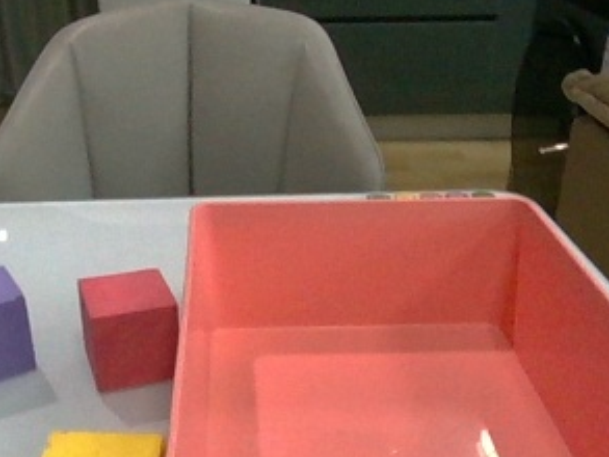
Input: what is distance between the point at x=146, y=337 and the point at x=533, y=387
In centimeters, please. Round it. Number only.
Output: 27
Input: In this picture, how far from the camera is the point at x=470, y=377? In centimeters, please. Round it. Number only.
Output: 59
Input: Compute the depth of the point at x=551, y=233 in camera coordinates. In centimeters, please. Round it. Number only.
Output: 57
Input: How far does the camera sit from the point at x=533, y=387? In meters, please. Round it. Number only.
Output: 0.58
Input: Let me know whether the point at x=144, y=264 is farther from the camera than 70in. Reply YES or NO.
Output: NO
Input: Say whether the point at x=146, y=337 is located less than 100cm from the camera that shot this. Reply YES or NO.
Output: YES
